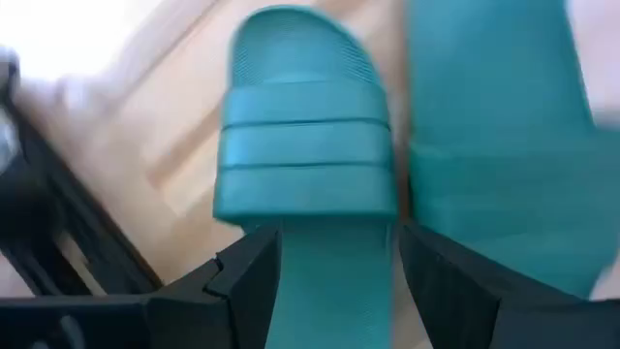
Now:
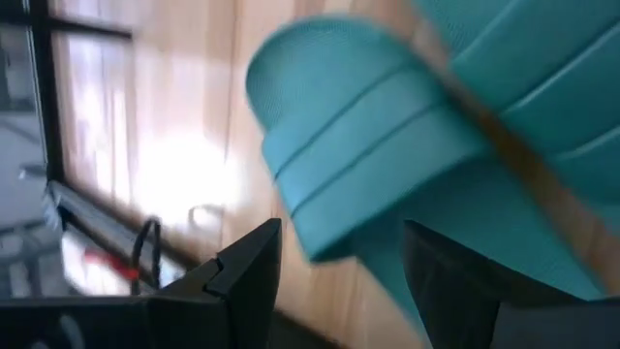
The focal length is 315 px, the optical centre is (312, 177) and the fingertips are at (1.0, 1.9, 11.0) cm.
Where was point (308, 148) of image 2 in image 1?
[272, 127]
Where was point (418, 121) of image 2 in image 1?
[366, 168]
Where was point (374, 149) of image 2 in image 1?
[325, 165]
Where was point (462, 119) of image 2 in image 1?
[389, 183]
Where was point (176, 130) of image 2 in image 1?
out of view
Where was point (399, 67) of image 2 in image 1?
[377, 120]
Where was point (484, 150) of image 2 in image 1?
[396, 213]
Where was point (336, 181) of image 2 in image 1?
[281, 168]
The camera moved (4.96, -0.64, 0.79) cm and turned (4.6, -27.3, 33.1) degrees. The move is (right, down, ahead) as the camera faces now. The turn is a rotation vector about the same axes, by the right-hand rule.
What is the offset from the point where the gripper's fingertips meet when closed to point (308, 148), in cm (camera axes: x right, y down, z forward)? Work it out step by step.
Same point in image 1: (272, 127)
Lens distortion: small
With the camera's turn undone = (272, 127) rotated by (-4.6, 27.3, -33.1) degrees = (403, 137)
Parallax in x = 403 − 308 = 95 px
Pixels from centre = 403 − 312 = 91 px
Depth = (focal length × move right − pixels from centre × move ahead) / parallax = (315 × 4.96 − 91 × 0.79) / 95 = (1562.4 − 71.89) / 95 = 1490.51 / 95 = 15.7 cm
Right of the camera = (x − centre x) × depth / focal length = (308 − 312) × 15.7 / 315 = -0.2 cm
Down from the camera = (y − centre y) × depth / focal length = (148 − 177) × 15.7 / 315 = -1.4 cm
From the fingertips = (right, down, depth) − fingertips = (-0.2, -1.4, 15.7) − (1.0, 1.9, 11.0) = (-1.2, -3.3, 4.7) cm
Between the fingers? no
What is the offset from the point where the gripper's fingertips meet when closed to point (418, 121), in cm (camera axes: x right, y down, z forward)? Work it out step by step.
Same point in image 1: (366, 168)
Lens distortion: small
With the camera's turn undone = (366, 168) rotated by (-4.6, 27.3, -33.1) degrees = (528, 110)
Parallax in x = 528 − 418 = 110 px
Pixels from centre = 528 − 312 = 216 px
Depth = (focal length × move right − pixels from centre × move ahead) / parallax = (315 × 4.96 − 216 × 0.79) / 110 = (1562.4 − 170.64) / 110 = 1391.76 / 110 = 12.7 cm
Right of the camera = (x − centre x) × depth / focal length = (418 − 312) × 12.7 / 315 = 4.3 cm
Down from the camera = (y − centre y) × depth / focal length = (121 − 177) × 12.7 / 315 = -2.3 cm
From the fingertips = (right, down, depth) − fingertips = (4.3, -2.3, 12.7) − (1.0, 1.9, 11.0) = (3.3, -4.2, 1.7) cm
Between the fingers? no
